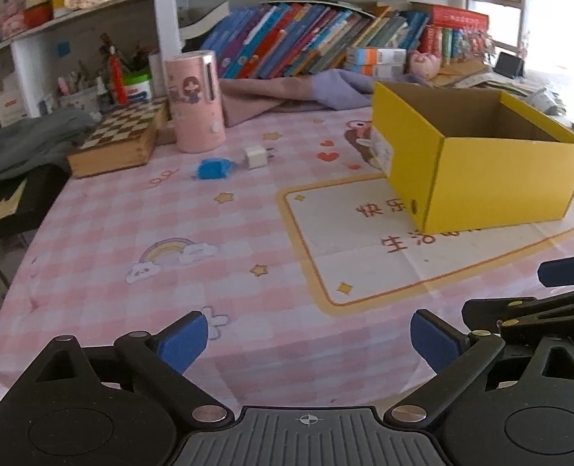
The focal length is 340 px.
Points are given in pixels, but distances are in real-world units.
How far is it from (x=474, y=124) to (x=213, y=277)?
0.479 m

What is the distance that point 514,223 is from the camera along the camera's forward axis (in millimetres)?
361

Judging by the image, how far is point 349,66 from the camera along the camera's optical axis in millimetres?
750

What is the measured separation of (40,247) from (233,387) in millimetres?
330

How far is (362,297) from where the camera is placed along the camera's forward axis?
0.301m

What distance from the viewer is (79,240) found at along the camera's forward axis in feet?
1.275

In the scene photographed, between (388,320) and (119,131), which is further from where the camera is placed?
(119,131)

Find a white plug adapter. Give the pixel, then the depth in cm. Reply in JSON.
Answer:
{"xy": [256, 156], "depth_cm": 48.9}

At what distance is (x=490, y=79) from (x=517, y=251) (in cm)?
54.6

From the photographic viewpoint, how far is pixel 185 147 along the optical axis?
1.821ft

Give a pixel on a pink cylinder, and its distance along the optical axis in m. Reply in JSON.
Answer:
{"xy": [194, 103], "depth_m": 0.502}

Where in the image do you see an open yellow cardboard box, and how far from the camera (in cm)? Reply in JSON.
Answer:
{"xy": [505, 187], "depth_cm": 32.4}

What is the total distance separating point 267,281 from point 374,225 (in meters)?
0.142

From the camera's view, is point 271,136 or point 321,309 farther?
point 271,136

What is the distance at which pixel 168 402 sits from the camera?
65 mm

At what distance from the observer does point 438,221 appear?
0.349 metres

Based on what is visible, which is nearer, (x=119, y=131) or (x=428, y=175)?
(x=428, y=175)

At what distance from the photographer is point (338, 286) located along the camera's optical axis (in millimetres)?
313

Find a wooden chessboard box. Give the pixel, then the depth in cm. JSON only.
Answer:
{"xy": [120, 141], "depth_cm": 50.7}

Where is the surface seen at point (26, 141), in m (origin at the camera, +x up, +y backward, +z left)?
(0.183, -0.524, 0.536)

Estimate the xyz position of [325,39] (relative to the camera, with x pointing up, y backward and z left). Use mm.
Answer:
(481, -744, -87)
